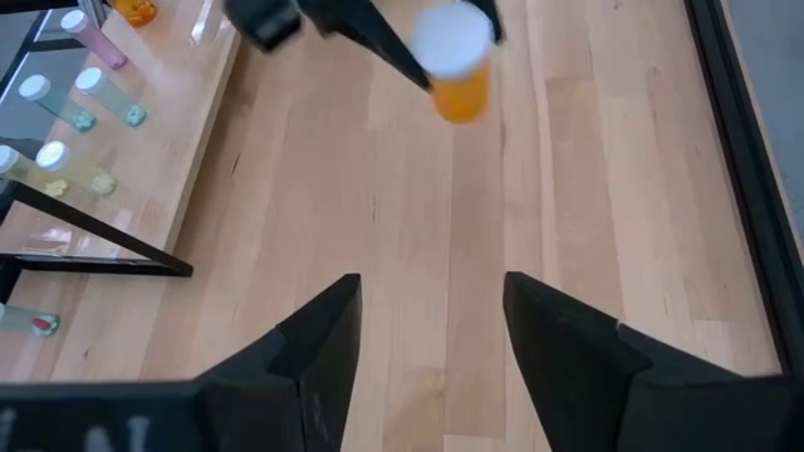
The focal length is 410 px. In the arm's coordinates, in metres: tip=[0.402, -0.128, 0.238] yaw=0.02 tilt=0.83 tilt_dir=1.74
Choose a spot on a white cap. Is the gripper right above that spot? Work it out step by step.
White cap: at (454, 29)
Going straight down, the gripper lands at: (466, 381)
Error right in the image ≈ 0.010 m, ignoring height (the point only appears left of the landing spot because of the viewpoint)
Error up in the image ≈ 0.165 m
Image right, in the arm's axes = (cos(yaw), sin(yaw)) = (cos(0.02), sin(0.02)) = (1.000, 0.020)
Image up, in the arm's axes = (-sin(yaw), cos(yaw)) = (-0.020, 1.000)
Move = error right · image right + error up · image up = 0.010 · (1.000, 0.020) + 0.165 · (-0.020, 1.000) = (0.007, 0.165) m
Goal = tip + move = (0.402, -0.128) + (0.007, 0.165) = (0.409, 0.037) m
Length of the move = √(0.007² + 0.165²) = 0.165 m
Lined up (within 0.02 m)? 0.165 ≥ 0.02, so no
